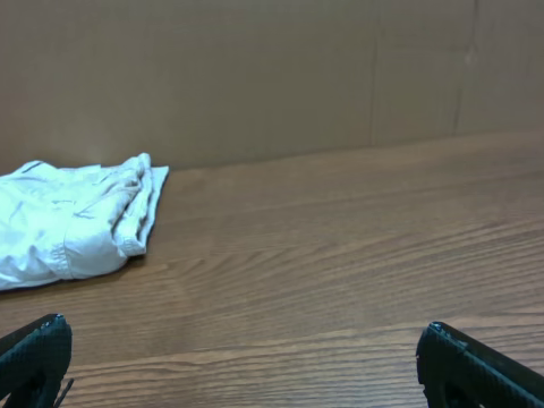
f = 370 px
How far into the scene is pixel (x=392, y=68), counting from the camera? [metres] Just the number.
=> 0.575
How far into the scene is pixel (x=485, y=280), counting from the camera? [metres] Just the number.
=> 0.343
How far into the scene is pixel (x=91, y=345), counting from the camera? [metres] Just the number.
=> 0.311
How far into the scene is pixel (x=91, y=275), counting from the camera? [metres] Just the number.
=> 0.380
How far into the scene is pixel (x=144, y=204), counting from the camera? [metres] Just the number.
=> 0.448
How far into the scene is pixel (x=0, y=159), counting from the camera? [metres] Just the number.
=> 0.591
